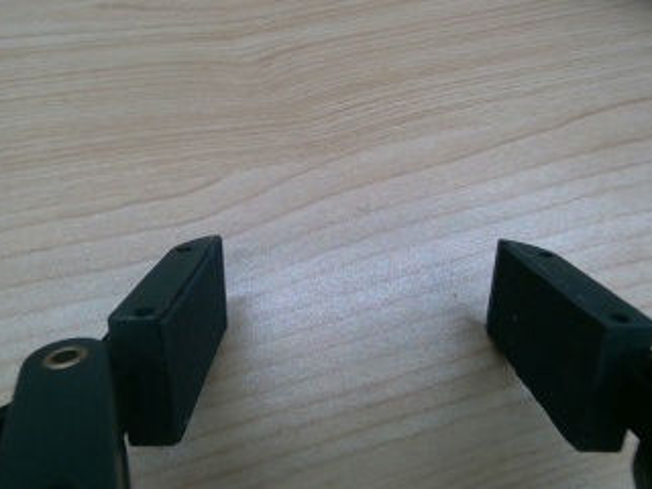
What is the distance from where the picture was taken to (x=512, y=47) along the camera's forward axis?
0.531 feet

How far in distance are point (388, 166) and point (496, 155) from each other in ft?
0.111

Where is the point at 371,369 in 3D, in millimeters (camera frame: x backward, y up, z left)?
(-104, -29, -11)

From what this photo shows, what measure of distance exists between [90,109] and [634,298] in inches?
6.65

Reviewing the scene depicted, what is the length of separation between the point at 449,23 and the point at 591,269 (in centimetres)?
10.6

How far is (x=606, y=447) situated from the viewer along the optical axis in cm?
6.9

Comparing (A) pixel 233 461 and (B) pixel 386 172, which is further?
(B) pixel 386 172

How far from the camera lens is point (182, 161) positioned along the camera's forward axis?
0.132m

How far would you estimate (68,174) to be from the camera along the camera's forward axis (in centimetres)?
12.9

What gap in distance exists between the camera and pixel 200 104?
144 mm

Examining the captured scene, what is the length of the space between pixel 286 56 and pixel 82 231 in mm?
90

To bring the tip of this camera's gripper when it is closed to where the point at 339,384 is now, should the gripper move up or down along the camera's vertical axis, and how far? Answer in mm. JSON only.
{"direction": "down", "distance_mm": 25}

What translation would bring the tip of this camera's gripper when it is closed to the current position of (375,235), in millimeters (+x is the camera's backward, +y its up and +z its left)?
(-8, 10, -7)

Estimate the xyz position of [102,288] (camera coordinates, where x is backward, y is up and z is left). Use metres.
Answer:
(-0.112, -0.011, 0.057)

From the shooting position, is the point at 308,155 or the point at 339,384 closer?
the point at 339,384

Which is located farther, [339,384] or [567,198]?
[567,198]

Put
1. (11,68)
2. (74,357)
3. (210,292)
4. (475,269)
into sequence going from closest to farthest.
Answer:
(74,357) → (210,292) → (475,269) → (11,68)

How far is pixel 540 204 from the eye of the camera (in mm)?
128

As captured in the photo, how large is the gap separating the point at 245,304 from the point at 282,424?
1.19 inches

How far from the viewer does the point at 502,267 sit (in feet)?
0.293

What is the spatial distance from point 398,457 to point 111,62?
154 millimetres

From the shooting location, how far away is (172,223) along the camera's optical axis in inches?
4.80

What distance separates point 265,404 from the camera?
0.099 meters

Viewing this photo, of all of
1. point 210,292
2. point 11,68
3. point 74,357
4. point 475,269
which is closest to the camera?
point 74,357

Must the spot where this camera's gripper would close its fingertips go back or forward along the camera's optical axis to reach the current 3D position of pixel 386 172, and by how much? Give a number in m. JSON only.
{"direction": "forward", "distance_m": 0.019}

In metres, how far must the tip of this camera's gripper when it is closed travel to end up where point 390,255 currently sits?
0.012

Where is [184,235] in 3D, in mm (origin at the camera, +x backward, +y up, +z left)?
(-120, 3, 39)
